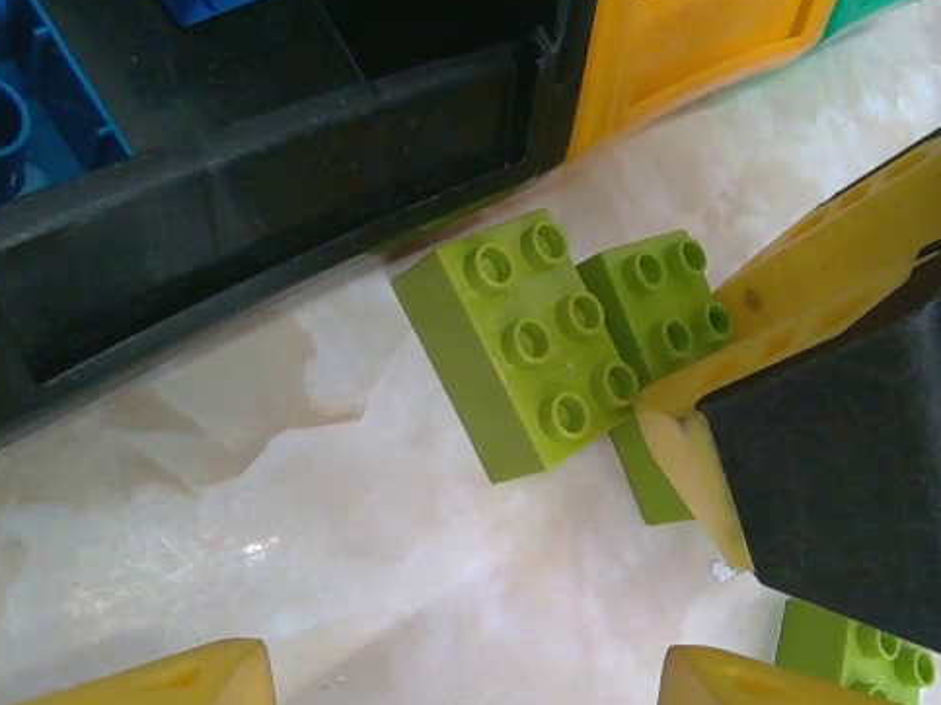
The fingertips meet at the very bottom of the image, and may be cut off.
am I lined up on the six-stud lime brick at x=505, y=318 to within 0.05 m Yes
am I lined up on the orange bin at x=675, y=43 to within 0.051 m No
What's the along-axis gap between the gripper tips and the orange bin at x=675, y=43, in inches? Around 4.4 in to go.
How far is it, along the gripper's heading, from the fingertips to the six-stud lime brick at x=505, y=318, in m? About 0.076 m along the axis.
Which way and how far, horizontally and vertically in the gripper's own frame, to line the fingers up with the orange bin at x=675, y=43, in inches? Move the gripper 1.8 in right and 2.7 in up.
